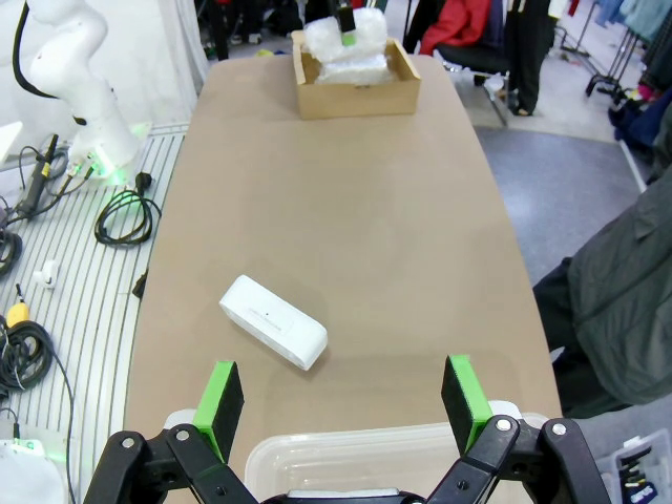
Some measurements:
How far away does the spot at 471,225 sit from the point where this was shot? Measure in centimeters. 60.9 centimeters.
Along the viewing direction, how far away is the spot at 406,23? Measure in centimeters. 210.2 centimeters.
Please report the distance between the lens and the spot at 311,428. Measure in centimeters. 44.0 centimeters.
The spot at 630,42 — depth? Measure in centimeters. 229.2 centimeters.
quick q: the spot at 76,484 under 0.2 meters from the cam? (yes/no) No.
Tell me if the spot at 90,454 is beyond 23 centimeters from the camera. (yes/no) Yes.
